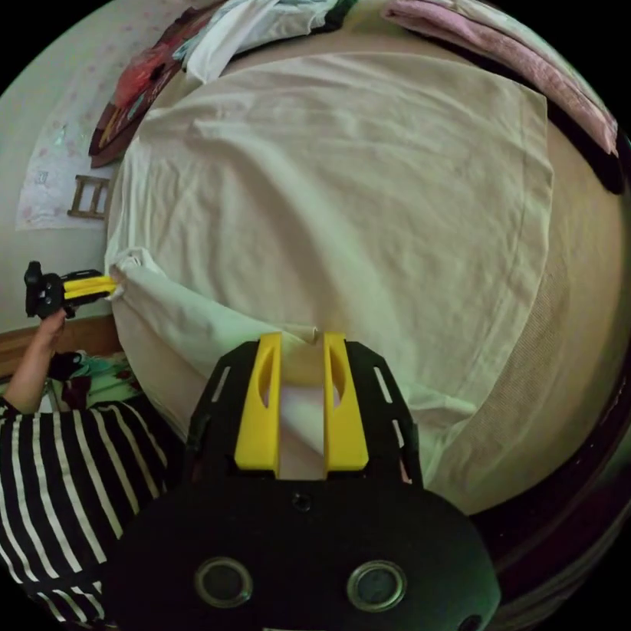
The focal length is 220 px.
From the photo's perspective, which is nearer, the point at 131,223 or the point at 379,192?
the point at 379,192

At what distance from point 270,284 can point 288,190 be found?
10.0 cm

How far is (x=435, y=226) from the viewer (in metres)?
0.156

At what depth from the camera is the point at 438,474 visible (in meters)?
0.168

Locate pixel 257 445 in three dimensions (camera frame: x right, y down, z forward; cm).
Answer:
(-1.8, 4.1, 5.9)

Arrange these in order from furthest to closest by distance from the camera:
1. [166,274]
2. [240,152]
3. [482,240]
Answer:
[166,274] > [240,152] > [482,240]

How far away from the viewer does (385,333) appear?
179 mm

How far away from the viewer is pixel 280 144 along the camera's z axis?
0.200 m

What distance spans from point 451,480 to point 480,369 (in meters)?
0.128

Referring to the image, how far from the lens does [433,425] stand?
0.551 ft

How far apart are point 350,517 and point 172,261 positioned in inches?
14.57

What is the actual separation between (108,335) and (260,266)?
7.143ft

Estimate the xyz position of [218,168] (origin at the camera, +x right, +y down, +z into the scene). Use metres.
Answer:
(-0.126, -0.202, 0.238)

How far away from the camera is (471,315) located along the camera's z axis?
151 mm

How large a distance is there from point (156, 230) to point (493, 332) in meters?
0.492

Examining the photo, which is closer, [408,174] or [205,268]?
[408,174]

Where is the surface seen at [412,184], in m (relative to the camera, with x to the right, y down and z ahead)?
(0.084, -0.113, 0.159)

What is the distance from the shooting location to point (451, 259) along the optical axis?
0.505 ft

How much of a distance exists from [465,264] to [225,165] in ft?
0.960

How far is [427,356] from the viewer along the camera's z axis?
16.7cm

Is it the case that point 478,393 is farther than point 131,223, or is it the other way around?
point 131,223

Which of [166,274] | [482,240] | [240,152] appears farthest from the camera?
[166,274]

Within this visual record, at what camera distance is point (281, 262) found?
0.696ft
